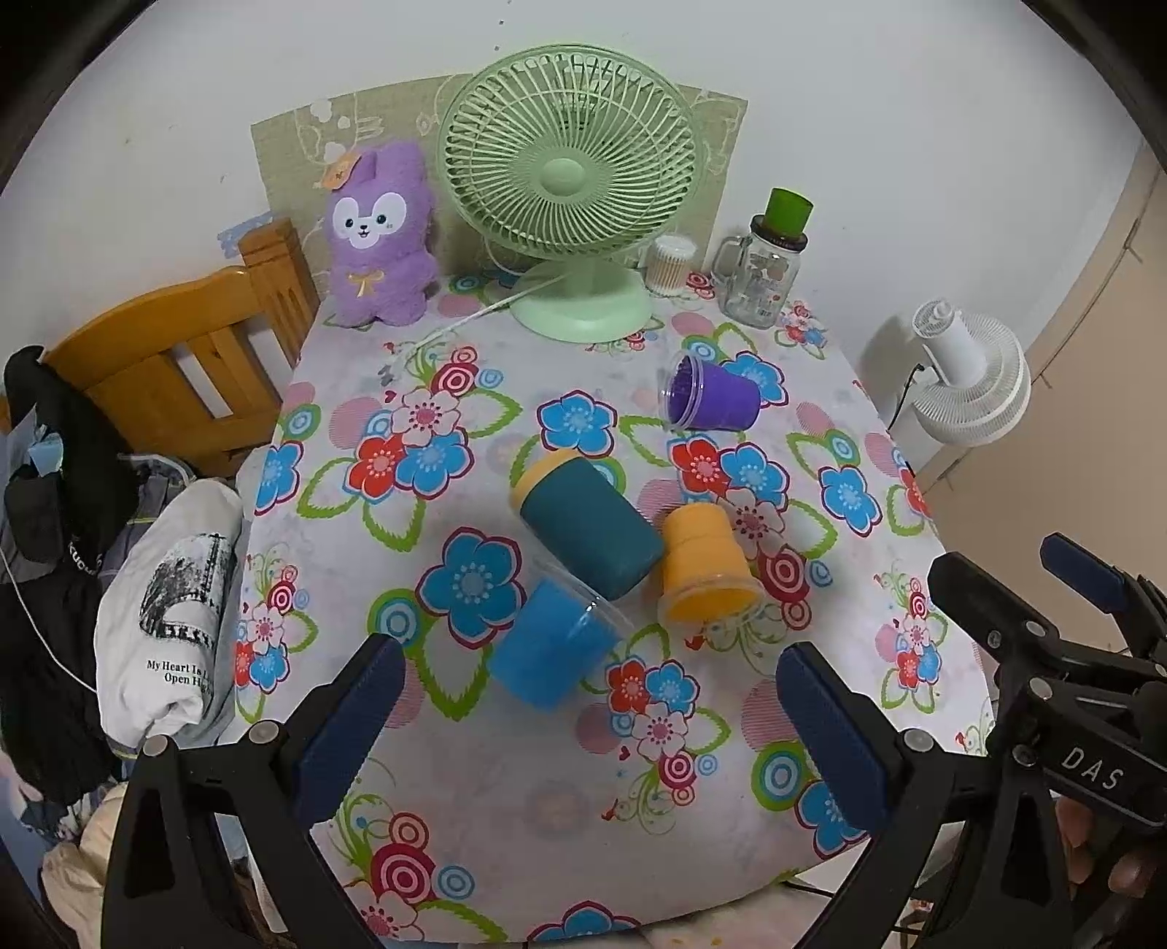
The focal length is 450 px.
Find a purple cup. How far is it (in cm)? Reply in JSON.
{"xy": [702, 393], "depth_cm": 37.5}
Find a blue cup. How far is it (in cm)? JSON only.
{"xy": [565, 631], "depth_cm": 25.7}
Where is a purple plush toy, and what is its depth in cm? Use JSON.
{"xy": [378, 215], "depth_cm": 37.2}
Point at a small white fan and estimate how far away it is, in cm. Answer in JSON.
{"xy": [962, 403], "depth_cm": 59.4}
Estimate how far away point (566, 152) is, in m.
0.255
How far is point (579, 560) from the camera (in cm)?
31.5
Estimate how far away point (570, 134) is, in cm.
24.2
